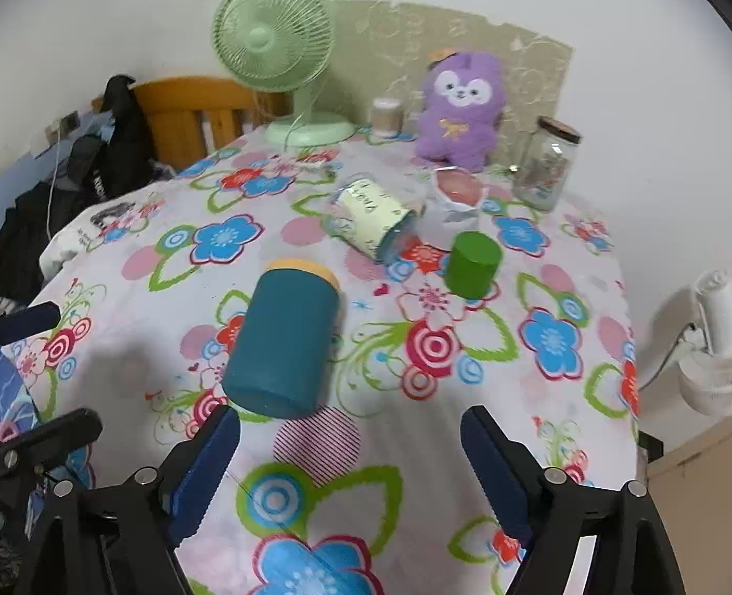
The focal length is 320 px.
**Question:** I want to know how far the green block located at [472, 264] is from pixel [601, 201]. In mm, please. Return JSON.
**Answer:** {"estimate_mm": 461}

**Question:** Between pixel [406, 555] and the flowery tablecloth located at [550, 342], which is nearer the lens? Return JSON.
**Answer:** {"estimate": "pixel [406, 555]"}

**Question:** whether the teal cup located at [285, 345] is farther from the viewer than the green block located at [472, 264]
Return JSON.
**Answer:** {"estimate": false}

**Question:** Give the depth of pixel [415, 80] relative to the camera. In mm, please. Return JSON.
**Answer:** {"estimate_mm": 507}

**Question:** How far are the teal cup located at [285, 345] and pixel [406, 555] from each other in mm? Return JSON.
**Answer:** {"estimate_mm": 160}

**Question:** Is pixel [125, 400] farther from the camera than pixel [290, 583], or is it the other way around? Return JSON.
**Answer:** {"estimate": "pixel [125, 400]"}

